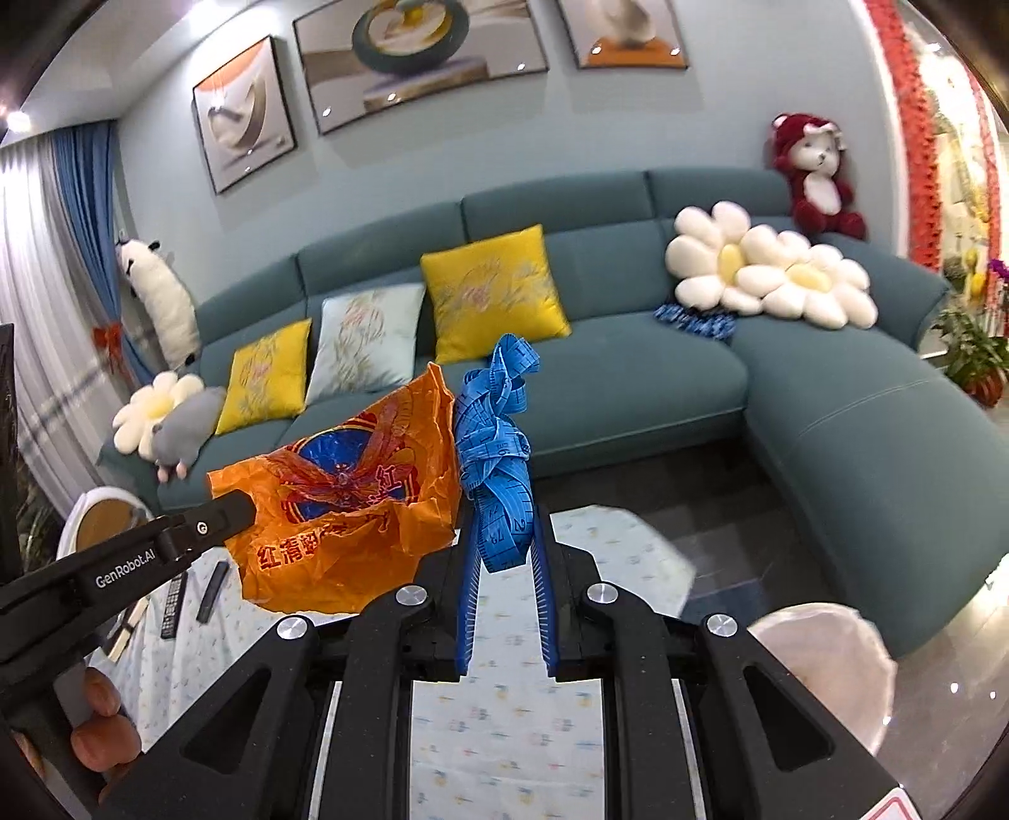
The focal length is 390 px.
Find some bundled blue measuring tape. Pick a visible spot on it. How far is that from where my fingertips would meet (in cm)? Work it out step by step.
Where the fingertips would meet: at (510, 531), depth ~ 12.9 cm
Bundled blue measuring tape: at (492, 448), depth ~ 11.8 cm
Forward = object depth - fingertip depth = 11.8 - 12.9 = -1.1 cm
Right of the fingertips ~ -0.6 cm
Down from the fingertips ~ -2.9 cm
Total distance = sqrt(forward**2 + right**2 + down**2) = sqrt((-1.1)**2 + (-0.6)**2 + (-2.9)**2) = 3.2 cm
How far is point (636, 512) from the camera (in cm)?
108.4
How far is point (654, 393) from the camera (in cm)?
90.5
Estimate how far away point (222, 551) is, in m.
0.665
